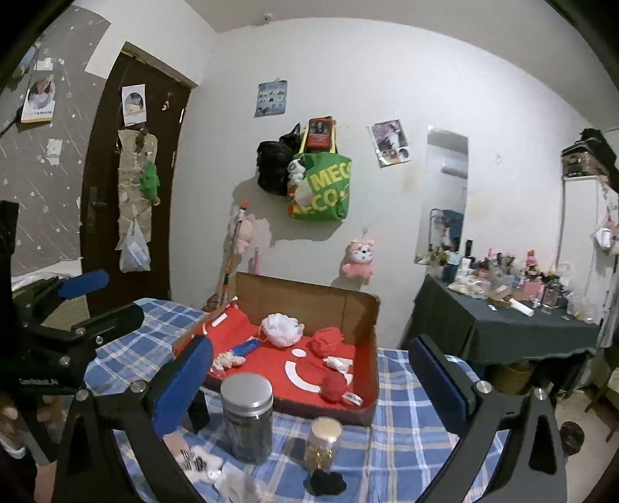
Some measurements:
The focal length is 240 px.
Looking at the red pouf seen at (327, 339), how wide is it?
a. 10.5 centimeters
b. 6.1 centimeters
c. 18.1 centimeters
b

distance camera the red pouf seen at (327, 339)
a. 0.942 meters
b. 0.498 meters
b

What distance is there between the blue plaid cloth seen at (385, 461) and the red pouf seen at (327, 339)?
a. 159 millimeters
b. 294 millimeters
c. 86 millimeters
b

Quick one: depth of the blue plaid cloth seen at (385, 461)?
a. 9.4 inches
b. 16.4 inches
a

